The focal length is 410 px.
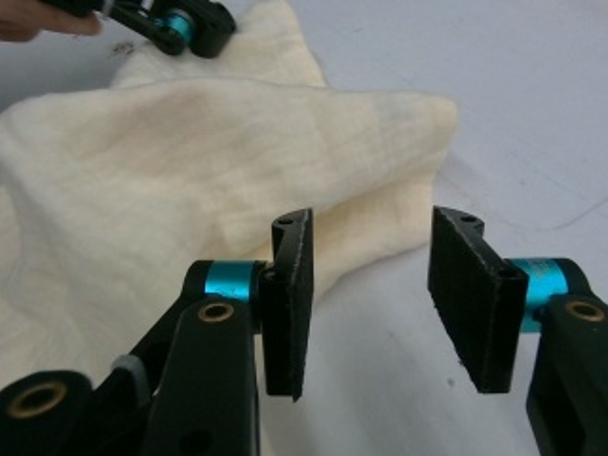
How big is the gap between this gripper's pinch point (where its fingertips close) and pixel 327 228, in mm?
64

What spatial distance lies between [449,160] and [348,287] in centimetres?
8.6

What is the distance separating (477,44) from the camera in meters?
0.255

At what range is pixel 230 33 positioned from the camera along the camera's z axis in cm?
27.2

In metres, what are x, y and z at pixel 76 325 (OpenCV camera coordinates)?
(-0.093, 0.040, 0.176)

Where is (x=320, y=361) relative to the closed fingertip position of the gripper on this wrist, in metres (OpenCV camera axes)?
(-0.010, 0.044, 0.042)

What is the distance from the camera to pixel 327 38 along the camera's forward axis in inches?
11.09

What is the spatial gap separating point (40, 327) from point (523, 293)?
0.624 feet

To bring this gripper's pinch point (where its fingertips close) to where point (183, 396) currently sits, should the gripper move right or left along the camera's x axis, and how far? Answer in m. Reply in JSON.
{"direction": "left", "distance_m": 0.031}

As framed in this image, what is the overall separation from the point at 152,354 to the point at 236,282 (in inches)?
0.75

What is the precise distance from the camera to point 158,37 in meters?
0.254

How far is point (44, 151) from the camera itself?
15.2 centimetres

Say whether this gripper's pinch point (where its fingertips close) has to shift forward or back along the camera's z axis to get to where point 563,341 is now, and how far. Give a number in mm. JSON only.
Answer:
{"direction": "back", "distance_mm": 52}

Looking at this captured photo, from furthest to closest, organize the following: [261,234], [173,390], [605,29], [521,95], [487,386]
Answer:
[605,29] → [521,95] → [261,234] → [487,386] → [173,390]

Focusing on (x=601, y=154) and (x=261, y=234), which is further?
(x=601, y=154)

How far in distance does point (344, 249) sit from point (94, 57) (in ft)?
0.846

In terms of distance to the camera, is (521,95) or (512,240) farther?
(521,95)

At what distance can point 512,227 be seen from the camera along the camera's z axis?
17.5 cm

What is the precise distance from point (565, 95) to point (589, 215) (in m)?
0.083

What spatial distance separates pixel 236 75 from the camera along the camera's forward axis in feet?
0.888

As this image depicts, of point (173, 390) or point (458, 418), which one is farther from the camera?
point (458, 418)

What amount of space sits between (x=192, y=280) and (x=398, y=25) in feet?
0.868

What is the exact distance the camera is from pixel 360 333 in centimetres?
15.8

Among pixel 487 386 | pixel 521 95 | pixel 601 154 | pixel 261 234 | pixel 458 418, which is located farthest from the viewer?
pixel 521 95

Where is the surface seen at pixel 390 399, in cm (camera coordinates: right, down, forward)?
(3.0, 6.0, 14.2)

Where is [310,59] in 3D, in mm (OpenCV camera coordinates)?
(5, -109, 266)

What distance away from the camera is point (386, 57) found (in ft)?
0.852
